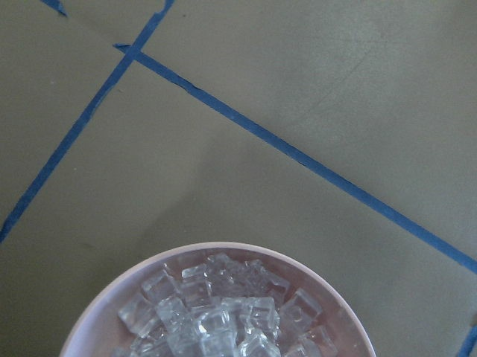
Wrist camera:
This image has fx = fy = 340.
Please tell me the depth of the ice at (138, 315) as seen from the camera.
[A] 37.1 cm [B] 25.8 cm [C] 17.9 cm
[B]

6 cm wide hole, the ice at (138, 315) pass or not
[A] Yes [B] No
[A]

